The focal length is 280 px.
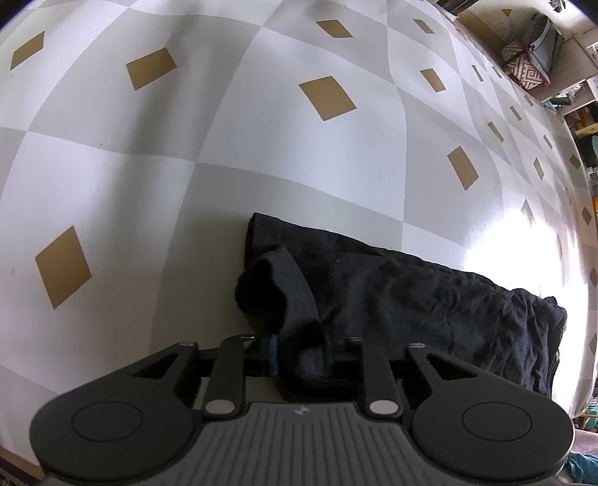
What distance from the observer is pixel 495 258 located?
0.260 metres

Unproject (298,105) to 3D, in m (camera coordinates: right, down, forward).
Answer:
(-0.002, -0.125, 0.200)

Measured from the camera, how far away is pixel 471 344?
22.1 centimetres

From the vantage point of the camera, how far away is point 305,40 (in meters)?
0.238

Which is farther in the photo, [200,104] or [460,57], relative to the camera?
[460,57]

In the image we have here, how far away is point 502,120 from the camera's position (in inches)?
16.42

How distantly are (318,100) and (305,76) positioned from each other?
31mm

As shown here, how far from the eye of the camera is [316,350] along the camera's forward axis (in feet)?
0.440

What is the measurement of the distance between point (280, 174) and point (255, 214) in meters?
0.037

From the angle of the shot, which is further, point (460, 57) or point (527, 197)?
point (460, 57)

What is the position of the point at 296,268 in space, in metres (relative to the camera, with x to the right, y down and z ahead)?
(-0.003, 0.004, 0.151)

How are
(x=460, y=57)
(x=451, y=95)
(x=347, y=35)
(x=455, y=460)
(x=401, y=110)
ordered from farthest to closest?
(x=460, y=57), (x=451, y=95), (x=347, y=35), (x=401, y=110), (x=455, y=460)

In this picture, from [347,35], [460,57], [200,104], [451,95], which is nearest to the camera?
[200,104]

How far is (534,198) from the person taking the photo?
1.103 feet

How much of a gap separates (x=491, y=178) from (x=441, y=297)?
0.641 feet

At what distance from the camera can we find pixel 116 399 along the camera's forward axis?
56 mm

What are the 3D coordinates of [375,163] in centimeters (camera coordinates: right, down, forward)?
(6.2, -8.0, 21.6)

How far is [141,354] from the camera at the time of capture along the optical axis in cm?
14.7

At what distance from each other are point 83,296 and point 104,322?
24 millimetres

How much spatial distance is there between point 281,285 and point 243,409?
7.9cm

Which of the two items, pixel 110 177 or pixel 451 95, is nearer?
pixel 110 177

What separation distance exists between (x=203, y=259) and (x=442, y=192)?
0.722 ft

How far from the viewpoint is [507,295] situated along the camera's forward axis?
0.756ft
